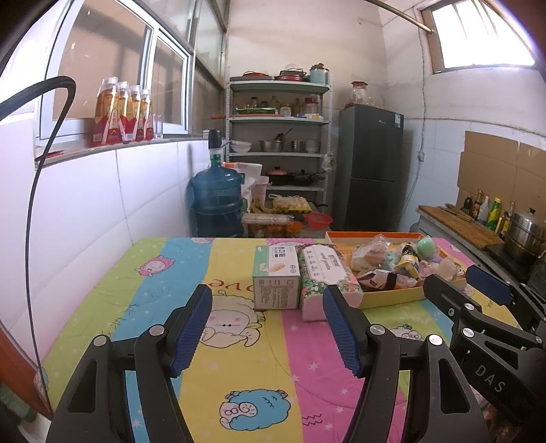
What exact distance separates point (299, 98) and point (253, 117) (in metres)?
0.68

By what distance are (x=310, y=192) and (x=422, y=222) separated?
128.2 cm

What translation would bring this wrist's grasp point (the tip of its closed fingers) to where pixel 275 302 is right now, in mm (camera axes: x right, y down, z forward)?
(9, 68, 170)

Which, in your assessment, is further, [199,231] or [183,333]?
[199,231]

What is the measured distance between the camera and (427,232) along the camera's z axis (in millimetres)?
1056

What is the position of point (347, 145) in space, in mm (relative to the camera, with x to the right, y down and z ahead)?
(780, -878, 1874)

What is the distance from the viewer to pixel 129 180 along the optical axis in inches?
19.50

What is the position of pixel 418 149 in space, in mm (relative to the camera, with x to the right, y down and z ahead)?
(1519, -859, 1629)

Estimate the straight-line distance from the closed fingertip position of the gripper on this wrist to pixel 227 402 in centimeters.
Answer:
16.2

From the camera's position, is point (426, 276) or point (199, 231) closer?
point (426, 276)

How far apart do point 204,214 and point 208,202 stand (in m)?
0.07

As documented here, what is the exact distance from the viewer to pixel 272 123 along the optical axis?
6.904 ft

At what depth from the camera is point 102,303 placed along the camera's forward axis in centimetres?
28.3

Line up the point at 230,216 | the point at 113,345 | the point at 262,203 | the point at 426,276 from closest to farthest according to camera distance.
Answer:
the point at 113,345 → the point at 426,276 → the point at 230,216 → the point at 262,203

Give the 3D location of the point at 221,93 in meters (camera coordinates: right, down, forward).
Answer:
(-0.539, -1.592, 1.968)

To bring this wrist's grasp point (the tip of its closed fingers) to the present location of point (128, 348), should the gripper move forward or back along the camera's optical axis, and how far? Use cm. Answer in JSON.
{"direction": "back", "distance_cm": 6.6}

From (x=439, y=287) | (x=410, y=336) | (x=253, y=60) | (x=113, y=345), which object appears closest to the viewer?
(x=113, y=345)

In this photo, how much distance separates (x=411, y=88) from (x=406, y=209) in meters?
1.39

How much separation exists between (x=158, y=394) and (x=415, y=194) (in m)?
2.37

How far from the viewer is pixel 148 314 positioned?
0.28 metres

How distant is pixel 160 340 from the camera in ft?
0.23

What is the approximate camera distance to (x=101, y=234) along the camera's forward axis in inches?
14.87

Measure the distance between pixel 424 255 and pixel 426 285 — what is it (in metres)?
0.29

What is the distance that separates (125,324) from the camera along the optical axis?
0.25m

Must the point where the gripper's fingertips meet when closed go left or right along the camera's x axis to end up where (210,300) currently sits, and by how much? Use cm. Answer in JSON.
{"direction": "left", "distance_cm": 3.4}

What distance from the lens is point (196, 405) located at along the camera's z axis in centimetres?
16.2

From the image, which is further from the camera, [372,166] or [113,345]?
[372,166]
